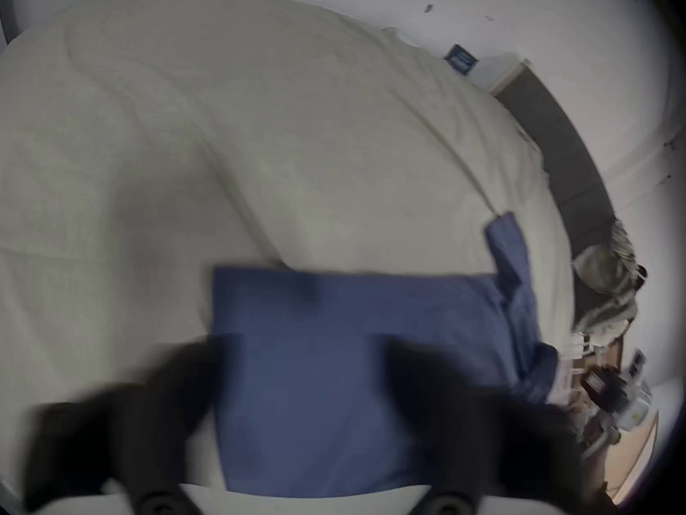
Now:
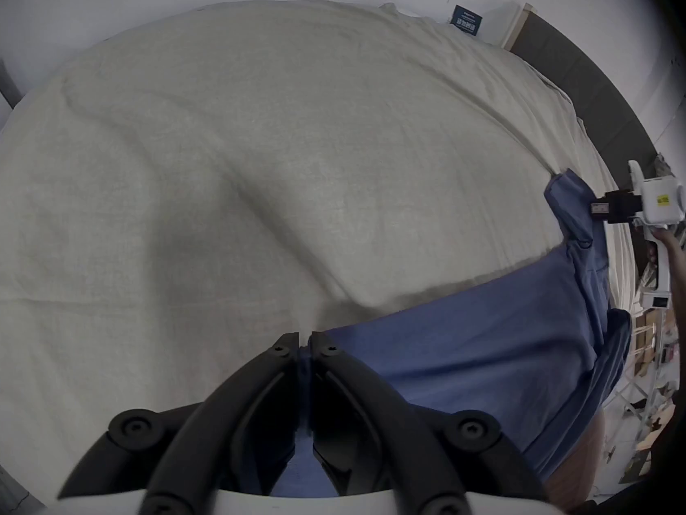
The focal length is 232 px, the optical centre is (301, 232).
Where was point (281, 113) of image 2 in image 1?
[267, 119]
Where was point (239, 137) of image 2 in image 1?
[227, 133]
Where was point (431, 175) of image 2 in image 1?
[381, 197]
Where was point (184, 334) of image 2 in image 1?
[156, 295]
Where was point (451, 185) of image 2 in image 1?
[397, 209]
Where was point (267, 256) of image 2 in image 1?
[235, 239]
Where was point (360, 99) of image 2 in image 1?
[337, 120]
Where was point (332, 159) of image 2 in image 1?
[301, 169]
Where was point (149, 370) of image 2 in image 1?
[119, 325]
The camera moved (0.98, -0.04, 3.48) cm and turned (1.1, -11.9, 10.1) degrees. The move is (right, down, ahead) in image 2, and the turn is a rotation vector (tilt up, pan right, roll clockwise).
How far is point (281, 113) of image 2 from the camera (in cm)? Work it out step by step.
Match in image 1: (267, 119)
Lens distortion: too large to triangulate
Estimated depth ≈ 20.0 cm
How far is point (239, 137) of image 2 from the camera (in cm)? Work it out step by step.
Match in image 1: (227, 133)
Lens distortion: too large to triangulate
Estimated depth ≈ 18.5 cm
